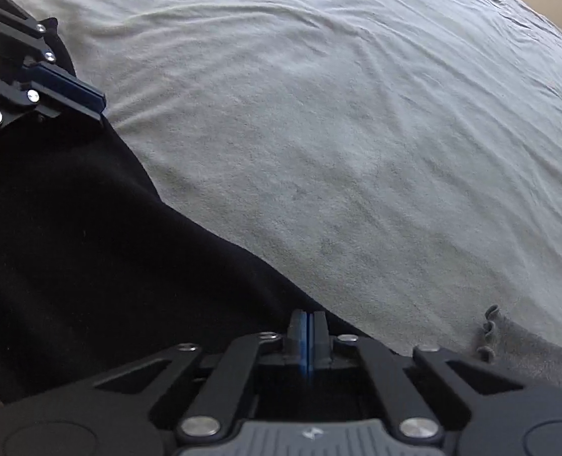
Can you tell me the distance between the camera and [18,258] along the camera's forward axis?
0.127m

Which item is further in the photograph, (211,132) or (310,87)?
(310,87)

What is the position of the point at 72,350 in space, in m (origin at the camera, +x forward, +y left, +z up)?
(0.117, 0.078, -0.045)

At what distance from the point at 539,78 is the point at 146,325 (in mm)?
599

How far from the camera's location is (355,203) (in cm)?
20.5

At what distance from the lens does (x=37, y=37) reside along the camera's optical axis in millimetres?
167

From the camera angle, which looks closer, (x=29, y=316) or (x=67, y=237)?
(x=29, y=316)

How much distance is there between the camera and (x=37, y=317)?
118 millimetres

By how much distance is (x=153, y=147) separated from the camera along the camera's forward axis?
0.627 ft

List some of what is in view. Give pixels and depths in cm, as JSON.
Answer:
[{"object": "black garment", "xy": [54, 247], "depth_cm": 13.4}]

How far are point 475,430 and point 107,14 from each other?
340 mm

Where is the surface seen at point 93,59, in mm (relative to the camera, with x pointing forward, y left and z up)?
(218, 133, 117)

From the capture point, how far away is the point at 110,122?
19.3 cm

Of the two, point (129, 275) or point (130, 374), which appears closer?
point (130, 374)

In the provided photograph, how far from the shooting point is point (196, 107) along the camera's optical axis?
21.3cm

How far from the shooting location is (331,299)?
6.75 inches

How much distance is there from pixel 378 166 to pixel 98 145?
0.539ft

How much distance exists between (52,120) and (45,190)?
53mm
